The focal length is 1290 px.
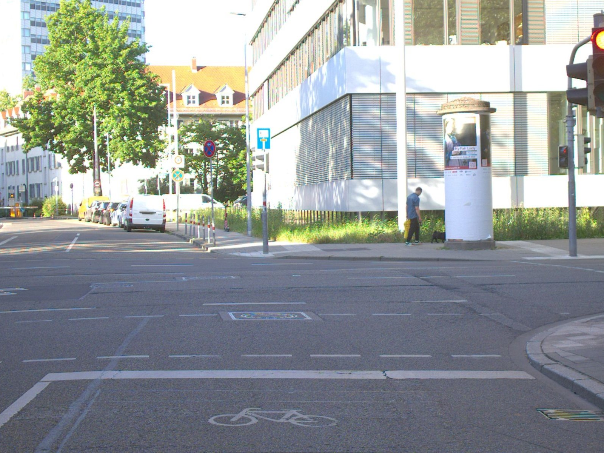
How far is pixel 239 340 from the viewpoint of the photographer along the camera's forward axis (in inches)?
552

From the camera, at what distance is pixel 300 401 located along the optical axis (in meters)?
10.1

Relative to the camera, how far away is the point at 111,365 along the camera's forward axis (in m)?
12.1

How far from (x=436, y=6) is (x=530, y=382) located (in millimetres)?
42211

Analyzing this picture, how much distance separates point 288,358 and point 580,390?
3.06m

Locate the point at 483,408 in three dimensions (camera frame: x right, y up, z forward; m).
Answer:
(1.39, -1.39, 9.94)

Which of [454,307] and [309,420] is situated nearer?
[309,420]

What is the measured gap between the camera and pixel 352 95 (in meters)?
48.1

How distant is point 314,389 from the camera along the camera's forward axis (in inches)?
417

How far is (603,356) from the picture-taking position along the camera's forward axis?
12439 millimetres

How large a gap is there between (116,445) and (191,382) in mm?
2830

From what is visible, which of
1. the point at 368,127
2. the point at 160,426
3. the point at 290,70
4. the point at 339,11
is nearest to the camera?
the point at 160,426

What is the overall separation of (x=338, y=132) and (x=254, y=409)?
44280 mm

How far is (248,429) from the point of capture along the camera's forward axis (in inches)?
346

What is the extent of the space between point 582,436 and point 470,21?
1575 inches

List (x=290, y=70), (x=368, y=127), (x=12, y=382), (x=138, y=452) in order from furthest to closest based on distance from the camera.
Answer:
(x=290, y=70) → (x=368, y=127) → (x=12, y=382) → (x=138, y=452)

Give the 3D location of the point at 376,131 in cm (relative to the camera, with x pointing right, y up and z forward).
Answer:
(273, 343, 4709)

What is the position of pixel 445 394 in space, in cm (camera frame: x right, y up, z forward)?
(116, -136, 1051)

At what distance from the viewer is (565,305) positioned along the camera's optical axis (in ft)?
59.9

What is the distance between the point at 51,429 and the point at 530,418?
344 centimetres

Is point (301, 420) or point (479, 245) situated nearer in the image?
point (301, 420)

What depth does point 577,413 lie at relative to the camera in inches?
385

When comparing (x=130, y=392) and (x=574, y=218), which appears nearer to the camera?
(x=130, y=392)
